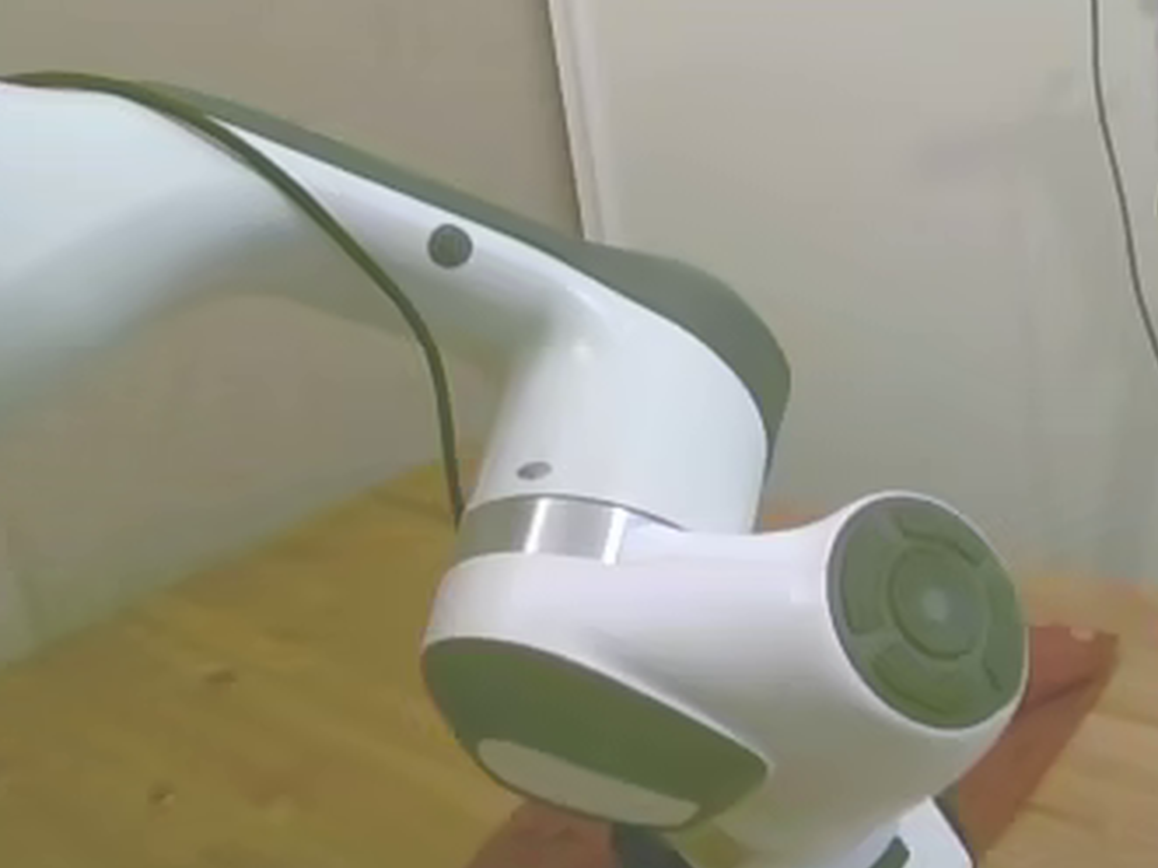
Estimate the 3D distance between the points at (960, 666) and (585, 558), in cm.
11.1
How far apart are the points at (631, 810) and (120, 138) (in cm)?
24.7
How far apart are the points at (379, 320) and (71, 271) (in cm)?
12.6
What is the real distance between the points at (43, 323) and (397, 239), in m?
0.113
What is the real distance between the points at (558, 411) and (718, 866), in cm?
18.7
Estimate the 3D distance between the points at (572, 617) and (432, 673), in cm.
5.3
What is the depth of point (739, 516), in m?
0.442
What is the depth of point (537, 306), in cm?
45.6
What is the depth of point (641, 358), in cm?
44.7
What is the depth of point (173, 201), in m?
0.379
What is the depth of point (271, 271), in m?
0.433
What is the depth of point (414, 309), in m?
0.455
